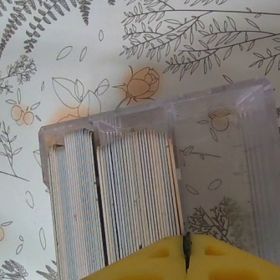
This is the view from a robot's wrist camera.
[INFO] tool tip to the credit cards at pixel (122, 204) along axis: 2.0 centimetres.
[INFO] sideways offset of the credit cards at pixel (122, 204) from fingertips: Left by 2.1 centimetres.
